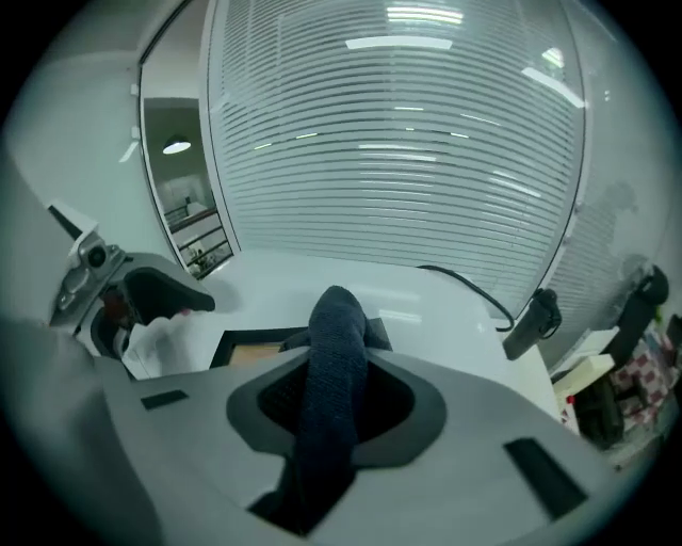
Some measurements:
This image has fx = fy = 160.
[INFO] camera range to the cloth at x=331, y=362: 8cm
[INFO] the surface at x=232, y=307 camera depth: 18cm
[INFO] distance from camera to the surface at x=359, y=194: 37cm
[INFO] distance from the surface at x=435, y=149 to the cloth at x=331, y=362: 42cm
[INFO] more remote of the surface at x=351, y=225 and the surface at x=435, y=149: the surface at x=351, y=225
